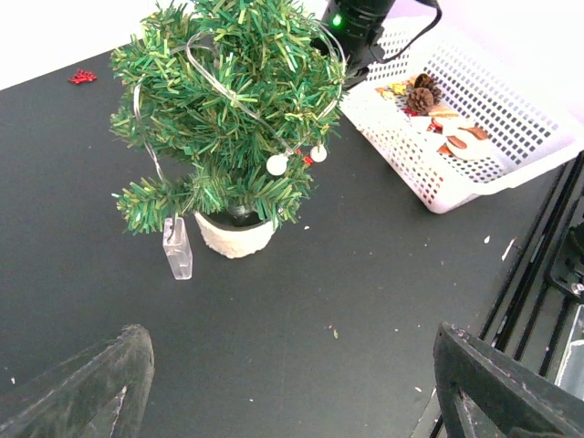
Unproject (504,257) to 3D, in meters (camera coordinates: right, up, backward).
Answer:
(0.284, -0.048, -0.478)

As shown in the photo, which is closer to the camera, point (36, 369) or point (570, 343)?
point (36, 369)

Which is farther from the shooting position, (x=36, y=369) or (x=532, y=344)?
(x=532, y=344)

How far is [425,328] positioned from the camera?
40.4 centimetres

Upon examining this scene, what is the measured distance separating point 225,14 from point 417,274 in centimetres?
35.4

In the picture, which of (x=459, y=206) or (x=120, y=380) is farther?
(x=459, y=206)

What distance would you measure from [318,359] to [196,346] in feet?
0.41

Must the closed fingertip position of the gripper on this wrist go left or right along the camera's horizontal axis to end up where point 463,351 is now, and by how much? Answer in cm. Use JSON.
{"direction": "right", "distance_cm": 3.7}

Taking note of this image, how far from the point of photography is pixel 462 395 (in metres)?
0.08

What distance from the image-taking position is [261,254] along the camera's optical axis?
429 mm

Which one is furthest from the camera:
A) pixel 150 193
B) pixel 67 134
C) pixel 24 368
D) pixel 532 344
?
pixel 67 134

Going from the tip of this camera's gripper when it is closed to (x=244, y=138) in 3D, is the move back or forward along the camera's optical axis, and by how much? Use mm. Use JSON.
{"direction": "forward", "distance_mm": 150}

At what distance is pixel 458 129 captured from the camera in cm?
59.5

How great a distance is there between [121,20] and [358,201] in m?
0.52

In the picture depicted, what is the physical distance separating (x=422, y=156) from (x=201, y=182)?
0.31 m

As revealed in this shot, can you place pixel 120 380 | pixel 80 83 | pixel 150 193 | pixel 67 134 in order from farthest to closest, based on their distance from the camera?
pixel 80 83
pixel 67 134
pixel 150 193
pixel 120 380

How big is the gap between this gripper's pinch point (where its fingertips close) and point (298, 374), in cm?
28.7

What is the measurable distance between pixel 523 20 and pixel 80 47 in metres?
0.79

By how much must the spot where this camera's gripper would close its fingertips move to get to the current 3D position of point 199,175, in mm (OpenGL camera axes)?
(-68, 66, -163)

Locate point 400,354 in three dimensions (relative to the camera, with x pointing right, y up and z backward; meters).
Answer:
(0.115, -0.143, -0.383)

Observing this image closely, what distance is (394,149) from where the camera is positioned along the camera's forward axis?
1.673ft

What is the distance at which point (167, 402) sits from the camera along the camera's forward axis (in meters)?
0.33

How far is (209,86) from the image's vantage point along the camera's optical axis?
0.702 feet

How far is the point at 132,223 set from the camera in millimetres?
263

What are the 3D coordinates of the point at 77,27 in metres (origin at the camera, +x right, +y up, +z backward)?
(-0.348, 0.313, -0.570)

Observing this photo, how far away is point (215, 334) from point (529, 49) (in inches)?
29.77

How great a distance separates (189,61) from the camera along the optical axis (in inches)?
9.00
